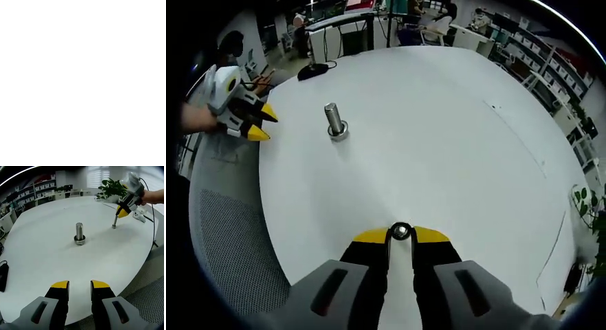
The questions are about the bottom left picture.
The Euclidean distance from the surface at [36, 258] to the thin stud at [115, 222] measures 33 centimetres.
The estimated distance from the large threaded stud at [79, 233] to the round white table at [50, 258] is 11 centimetres.
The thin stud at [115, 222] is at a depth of 28 centimetres.
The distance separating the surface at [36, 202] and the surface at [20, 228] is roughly 290 centimetres.
